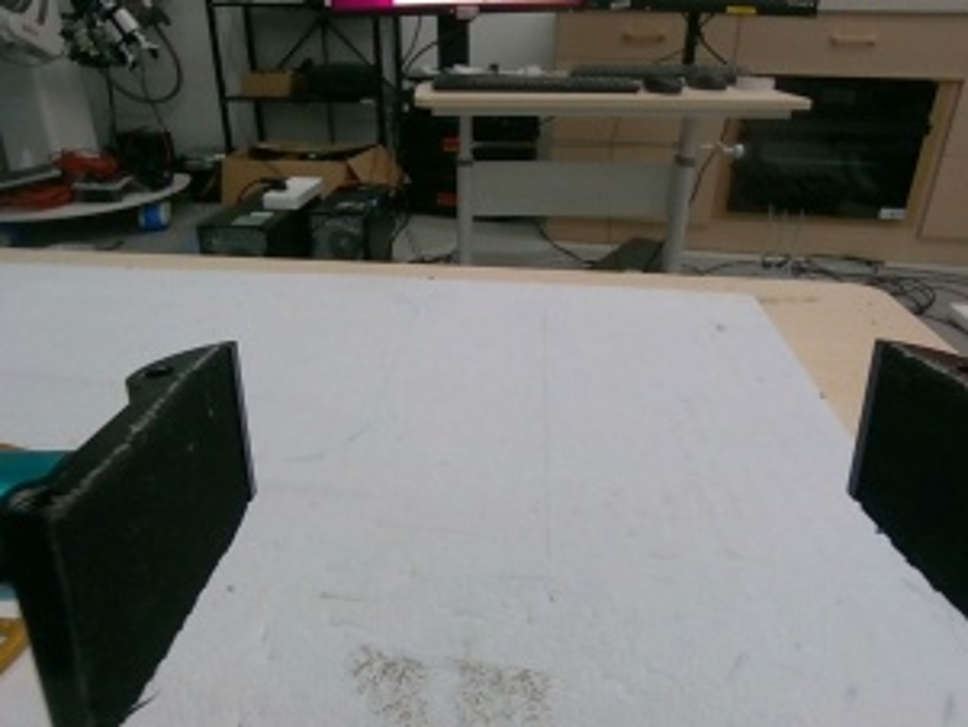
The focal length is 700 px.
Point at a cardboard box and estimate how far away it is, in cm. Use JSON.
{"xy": [342, 162], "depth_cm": 251.2}
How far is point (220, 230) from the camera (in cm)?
155.0
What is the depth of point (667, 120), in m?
2.391
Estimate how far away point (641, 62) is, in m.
2.341
